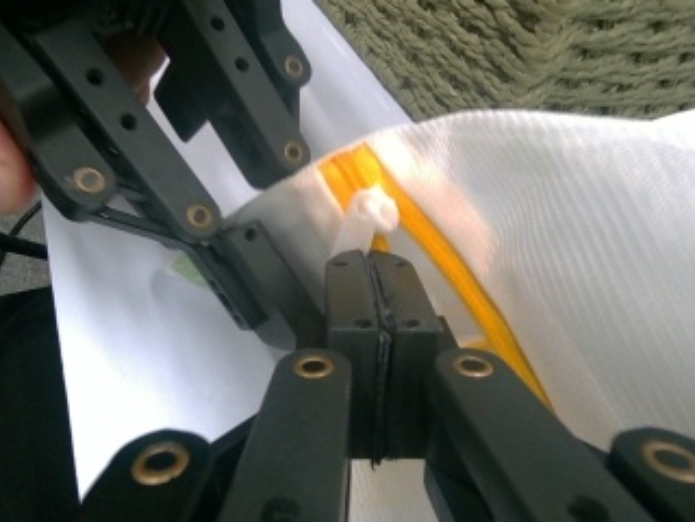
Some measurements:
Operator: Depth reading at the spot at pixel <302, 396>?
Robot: Relative to the camera, the spot at pixel <302, 396> sits at a depth of 2.4 in.
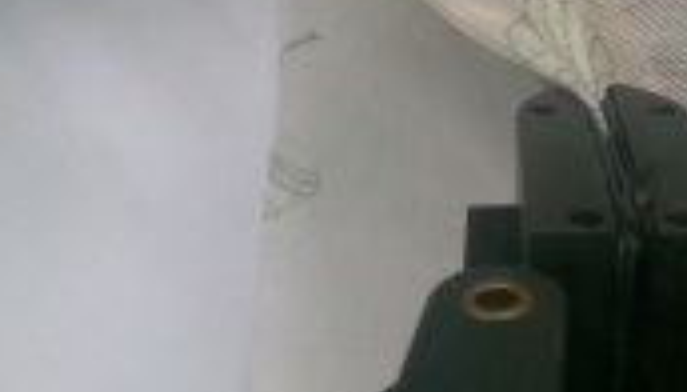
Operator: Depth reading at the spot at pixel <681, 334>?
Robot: Relative to the camera, the spot at pixel <681, 334> sits at a depth of 3.1 in.
